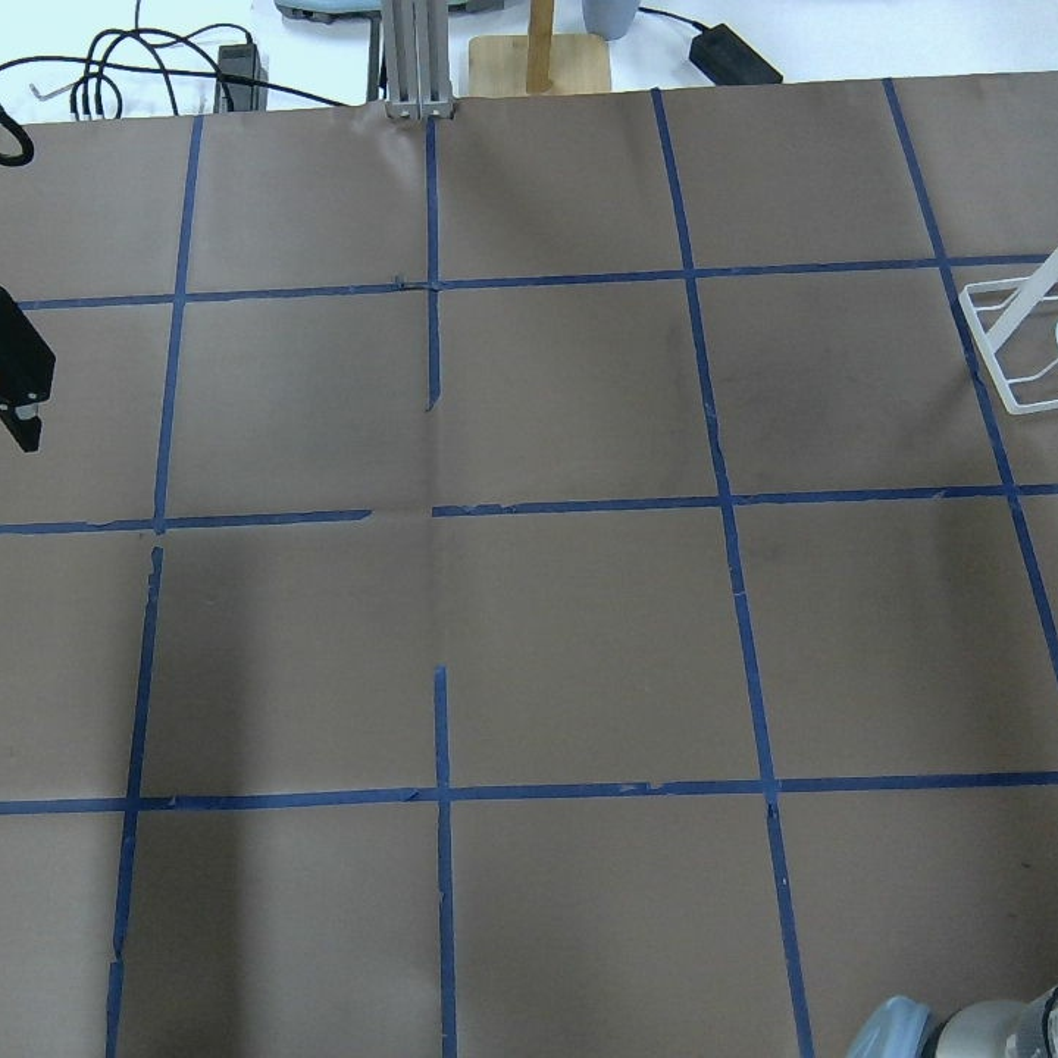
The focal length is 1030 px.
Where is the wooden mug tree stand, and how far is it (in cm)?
(541, 60), 114.2 cm
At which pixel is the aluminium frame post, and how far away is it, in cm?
(415, 34), 97.2 cm
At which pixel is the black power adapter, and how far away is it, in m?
(726, 59), 1.157 m
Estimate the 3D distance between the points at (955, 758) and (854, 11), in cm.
90.4
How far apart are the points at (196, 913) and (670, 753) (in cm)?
37.8
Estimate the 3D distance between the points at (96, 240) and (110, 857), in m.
0.604
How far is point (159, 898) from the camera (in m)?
0.767
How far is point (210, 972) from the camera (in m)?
0.743
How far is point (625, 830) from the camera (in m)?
0.768
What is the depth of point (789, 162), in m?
1.023
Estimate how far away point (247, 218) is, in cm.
103.3
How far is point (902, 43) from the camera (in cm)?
117.9
